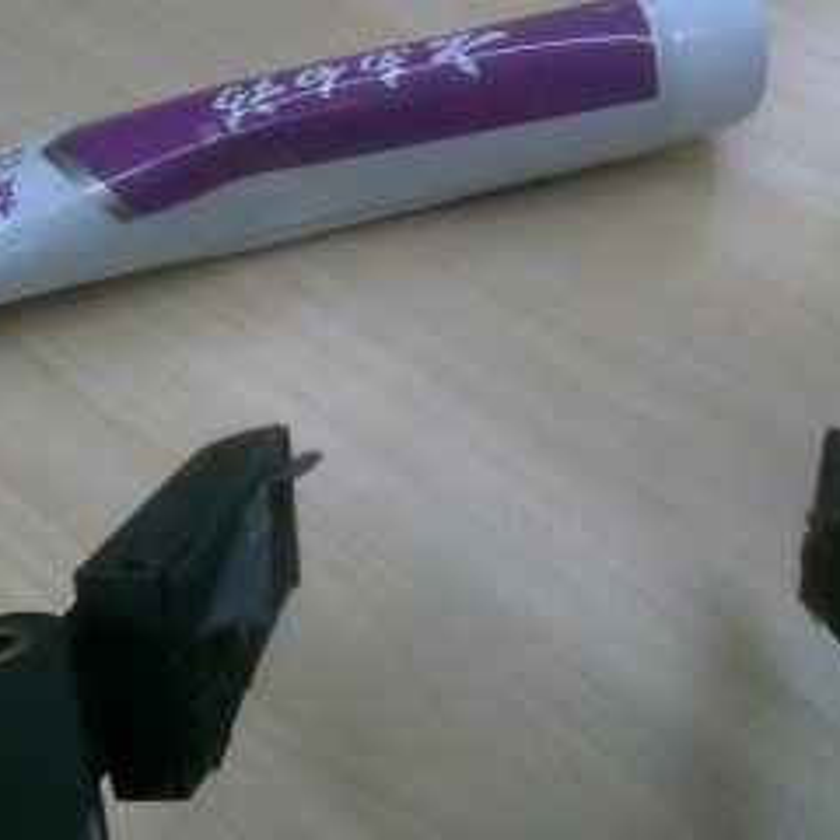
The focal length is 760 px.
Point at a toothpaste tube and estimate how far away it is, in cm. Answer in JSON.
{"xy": [295, 152], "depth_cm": 13.6}
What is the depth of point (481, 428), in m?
0.140
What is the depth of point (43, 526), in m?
0.134
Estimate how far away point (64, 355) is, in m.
0.150
